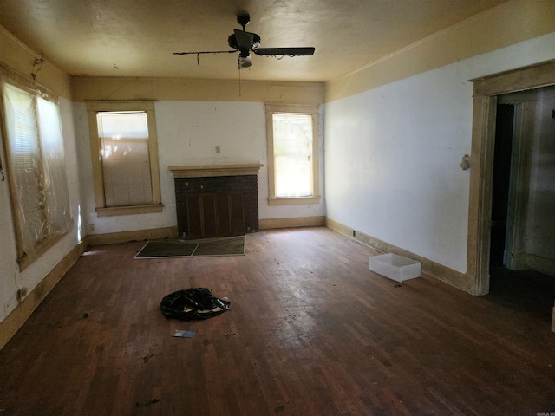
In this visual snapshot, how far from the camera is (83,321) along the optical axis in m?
3.33

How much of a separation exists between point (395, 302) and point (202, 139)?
452 centimetres

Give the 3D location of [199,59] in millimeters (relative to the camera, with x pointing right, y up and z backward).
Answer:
(-1088, 2062, -4918)

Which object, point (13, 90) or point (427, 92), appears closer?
point (13, 90)

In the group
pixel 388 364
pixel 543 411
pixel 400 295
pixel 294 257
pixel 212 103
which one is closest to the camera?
pixel 543 411

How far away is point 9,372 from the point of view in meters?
2.57

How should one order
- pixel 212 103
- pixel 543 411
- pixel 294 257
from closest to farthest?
1. pixel 543 411
2. pixel 294 257
3. pixel 212 103

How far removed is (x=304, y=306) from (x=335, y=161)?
3.77 m

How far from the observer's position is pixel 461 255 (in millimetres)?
3820

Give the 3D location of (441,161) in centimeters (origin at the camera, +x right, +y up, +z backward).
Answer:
(187, 53, -403)

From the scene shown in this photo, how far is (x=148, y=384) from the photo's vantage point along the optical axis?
2.39 meters

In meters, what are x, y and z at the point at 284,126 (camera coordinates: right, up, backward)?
(0.14, 1.61, -6.97)

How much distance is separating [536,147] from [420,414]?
358cm

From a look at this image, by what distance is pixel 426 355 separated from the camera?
263cm

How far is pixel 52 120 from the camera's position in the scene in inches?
182

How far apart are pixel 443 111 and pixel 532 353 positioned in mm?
2535

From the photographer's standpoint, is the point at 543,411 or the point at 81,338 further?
the point at 81,338

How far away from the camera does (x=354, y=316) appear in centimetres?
330

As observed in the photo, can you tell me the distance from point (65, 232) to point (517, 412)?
5124mm

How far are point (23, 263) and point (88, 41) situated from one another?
249 cm

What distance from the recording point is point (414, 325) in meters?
3.11

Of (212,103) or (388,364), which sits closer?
(388,364)

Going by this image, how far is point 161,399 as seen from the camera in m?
2.24
